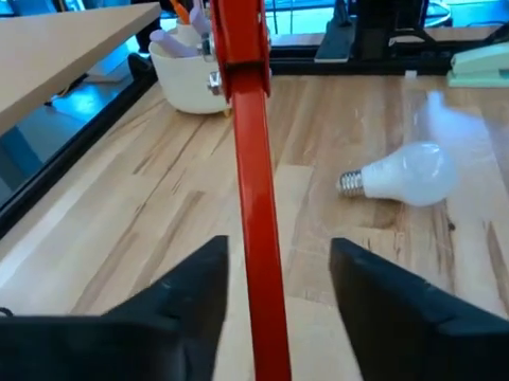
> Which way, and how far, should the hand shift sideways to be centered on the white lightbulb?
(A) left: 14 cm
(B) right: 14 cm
B
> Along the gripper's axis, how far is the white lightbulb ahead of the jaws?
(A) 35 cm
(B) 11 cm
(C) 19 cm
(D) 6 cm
C
